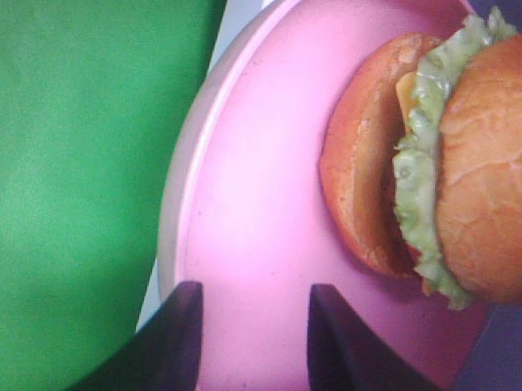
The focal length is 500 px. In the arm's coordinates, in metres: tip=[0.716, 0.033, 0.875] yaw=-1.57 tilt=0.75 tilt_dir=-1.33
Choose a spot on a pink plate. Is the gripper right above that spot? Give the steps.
Pink plate: at (246, 231)
Spot straight below the gripper: (72, 225)
Offset right in the image ≈ 0.044 m
Offset up in the image ≈ 0.001 m
Image right, in the arm's axes = (cos(yaw), sin(yaw)) = (cos(-1.57), sin(-1.57)) = (0.001, -1.000)
Image up, in the arm's axes = (-sin(yaw), cos(yaw)) = (1.000, 0.001)
Move = offset right * image right + offset up * image up = 0.044 * (0.001, -1.000) + 0.001 * (1.000, 0.001) = (0.001, -0.044) m
Goal = tip + move = (0.716, 0.033) + (0.001, -0.044) = (0.717, -0.011) m
Length of the move = sqrt(0.001^2 + (-0.044)^2) = 0.044 m
Lined up (within 0.02 m)? 0.044 >= 0.02, so no
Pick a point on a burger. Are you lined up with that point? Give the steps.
Burger: at (498, 126)
Spot straight below the gripper: (72, 225)
Offset right in the image ≈ 0.093 m
Offset up in the image ≈ 0.042 m
Image right, in the arm's axes = (cos(yaw), sin(yaw)) = (cos(-1.57), sin(-1.57)) = (0.001, -1.000)
Image up, in the arm's axes = (-sin(yaw), cos(yaw)) = (1.000, 0.001)
Move = offset right * image right + offset up * image up = 0.093 * (0.001, -1.000) + 0.042 * (1.000, 0.001) = (0.042, -0.093) m
Goal = tip + move = (0.716, 0.033) + (0.042, -0.093) = (0.758, -0.060) m
Length of the move = sqrt(0.042^2 + (-0.093)^2) = 0.102 m
Lined up (within 0.02 m)? 0.102 >= 0.02, so no
